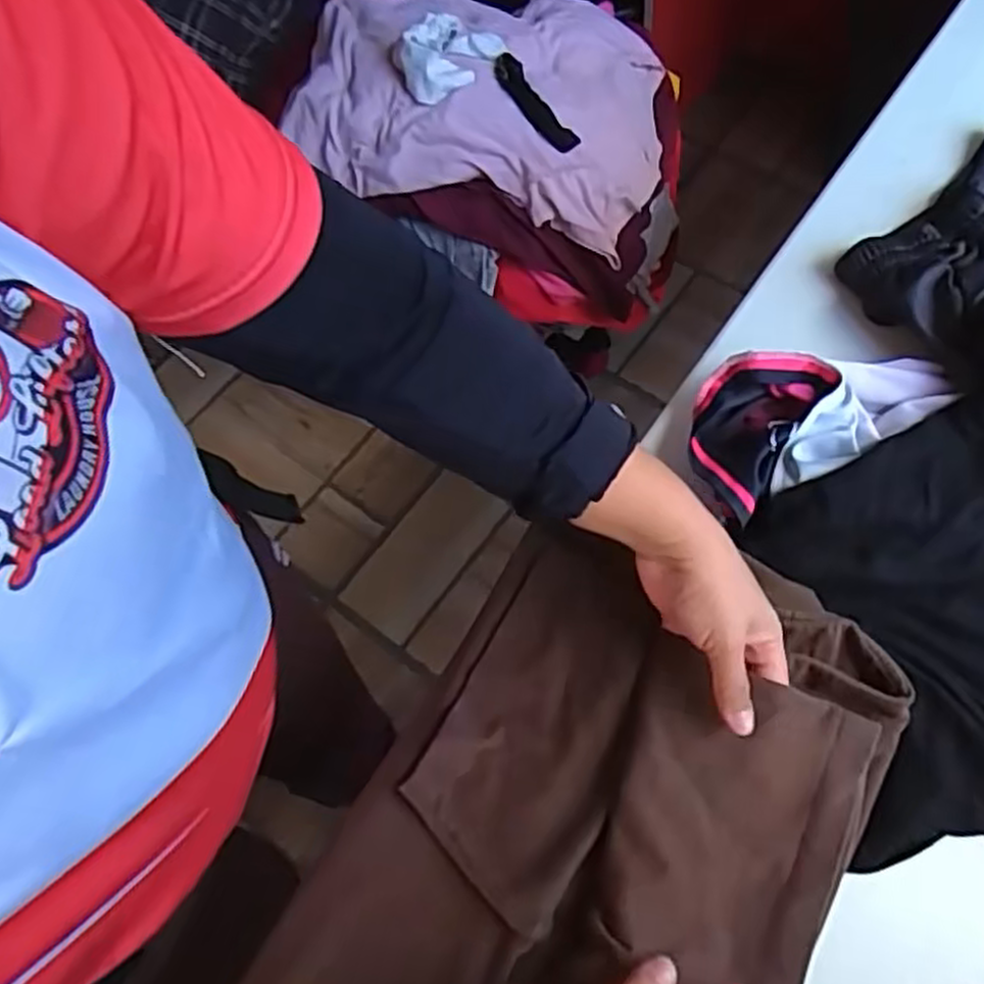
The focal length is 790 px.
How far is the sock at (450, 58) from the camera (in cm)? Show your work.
Endpoints: (412, 98), (501, 37)
Real span: about 13.3 cm
Span in the image = sqrt((501 - 412)^2 + (98 - 37)^2) = 108 px
Depth = focal length * real span / span in the image = 790 * 13.3 / 108 = 97.3 cm
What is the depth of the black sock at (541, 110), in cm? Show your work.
Endpoints: (496, 57), (570, 151)
Real span: about 15.1 cm
Span in the image = sqrt((570 - 496)^2 + (151 - 57)^2) = 120 px
Depth = focal length * real span / span in the image = 790 * 15.1 / 120 = 99.4 cm
